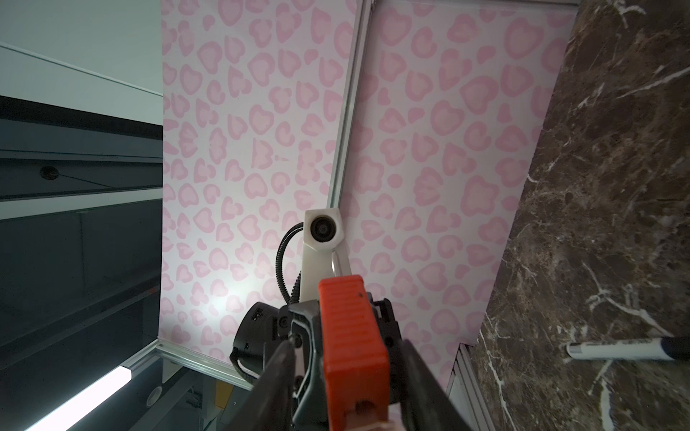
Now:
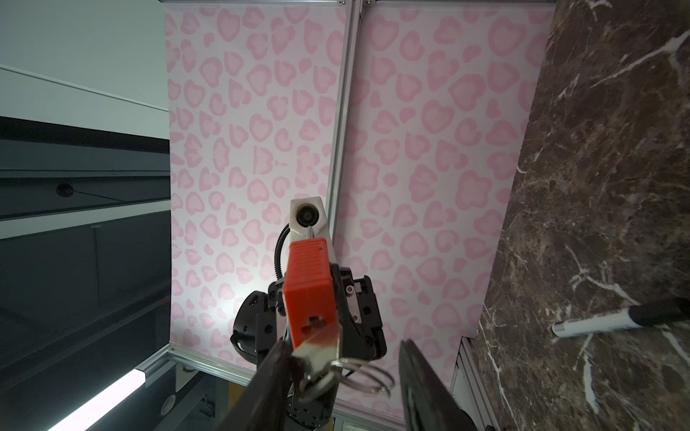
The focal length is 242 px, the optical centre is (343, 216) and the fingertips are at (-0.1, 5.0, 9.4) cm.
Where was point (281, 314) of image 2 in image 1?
[297, 349]
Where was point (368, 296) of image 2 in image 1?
[390, 325]
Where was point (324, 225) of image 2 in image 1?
[341, 239]
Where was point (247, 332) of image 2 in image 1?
[249, 349]
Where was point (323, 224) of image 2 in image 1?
[340, 239]
